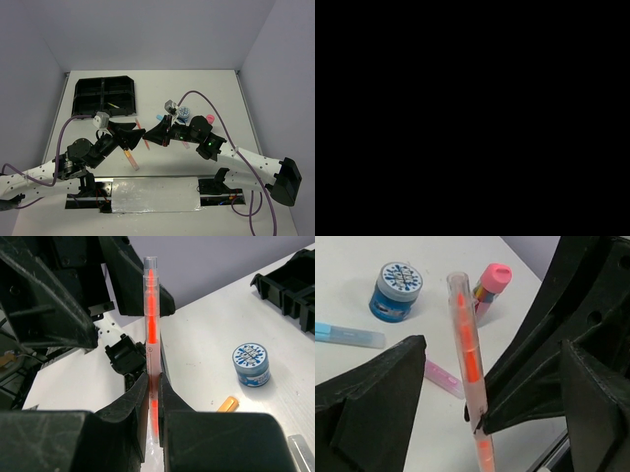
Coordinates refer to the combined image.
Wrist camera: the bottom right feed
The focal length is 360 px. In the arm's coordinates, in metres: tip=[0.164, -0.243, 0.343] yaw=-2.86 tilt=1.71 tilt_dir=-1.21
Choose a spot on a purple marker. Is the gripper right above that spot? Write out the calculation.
Purple marker: pixel (441, 379)
Going straight down, the gripper lands at: (478, 361)
Offset right in the picture ≈ 0.076 m (as if seen from straight overhead; perspective puts the point's pixel left of the landing spot)
Offset up in the picture ≈ 0.214 m (as if seen from straight overhead; perspective puts the point's pixel below the landing spot)
Picture right, in the arm's axes = (cos(yaw), sin(yaw)) = (cos(-2.86), sin(-2.86)) = (-0.961, -0.278)
Picture up, in the arm's axes = (-sin(yaw), cos(yaw)) = (0.278, -0.961)
Move = offset right × picture right + offset up × picture up = 0.076 × (-0.961, -0.278) + 0.214 × (0.278, -0.961) = (-0.014, -0.227) m
Target = tip + move = (0.164, -0.243) + (-0.014, -0.227) = (0.150, -0.470) m
Distance to move = √((-0.014)² + (-0.227)²) = 0.227 m
Lined up (within 0.02 m)? 0.227 ≥ 0.02, so no
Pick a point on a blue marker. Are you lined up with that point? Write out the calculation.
Blue marker: pixel (335, 333)
Going straight down, the gripper lands at: (478, 361)
Offset right in the picture ≈ -0.079 m
Offset up in the picture ≈ 0.231 m
Picture right, in the arm's axes = (cos(yaw), sin(yaw)) = (cos(-2.86), sin(-2.86)) = (-0.961, -0.278)
Picture up, in the arm's axes = (-sin(yaw), cos(yaw)) = (0.278, -0.961)
Move = offset right × picture right + offset up × picture up = -0.079 × (-0.961, -0.278) + 0.231 × (0.278, -0.961) = (0.140, -0.200) m
Target = tip + move = (0.164, -0.243) + (0.140, -0.200) = (0.304, -0.443) m
Distance to move = √(0.140² + (-0.200)²) = 0.244 m
Lined up (within 0.02 m)? 0.244 ≥ 0.02, so no
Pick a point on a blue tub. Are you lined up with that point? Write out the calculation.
Blue tub: pixel (399, 290)
Going straight down, the gripper lands at: (478, 361)
Offset right in the picture ≈ -0.023 m
Offset up in the picture ≈ 0.292 m
Picture right, in the arm's axes = (cos(yaw), sin(yaw)) = (cos(-2.86), sin(-2.86)) = (-0.961, -0.278)
Picture up, in the arm's axes = (-sin(yaw), cos(yaw)) = (0.278, -0.961)
Move = offset right × picture right + offset up × picture up = -0.023 × (-0.961, -0.278) + 0.292 × (0.278, -0.961) = (0.103, -0.274) m
Target = tip + move = (0.164, -0.243) + (0.103, -0.274) = (0.267, -0.517) m
Distance to move = √(0.103² + (-0.274)²) = 0.293 m
Lined up (within 0.02 m)? 0.293 ≥ 0.02, so no
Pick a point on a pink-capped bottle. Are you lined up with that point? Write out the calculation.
Pink-capped bottle: pixel (491, 284)
Going straight down, the gripper lands at: (478, 361)
Offset right in the picture ≈ 0.099 m
Offset up in the picture ≈ 0.339 m
Picture right, in the arm's axes = (cos(yaw), sin(yaw)) = (cos(-2.86), sin(-2.86)) = (-0.961, -0.278)
Picture up, in the arm's axes = (-sin(yaw), cos(yaw)) = (0.278, -0.961)
Move = offset right × picture right + offset up × picture up = 0.099 × (-0.961, -0.278) + 0.339 × (0.278, -0.961) = (-0.001, -0.353) m
Target = tip + move = (0.164, -0.243) + (-0.001, -0.353) = (0.163, -0.596) m
Distance to move = √((-0.001)² + (-0.353)²) = 0.353 m
Lined up (within 0.02 m)? 0.353 ≥ 0.02, so no
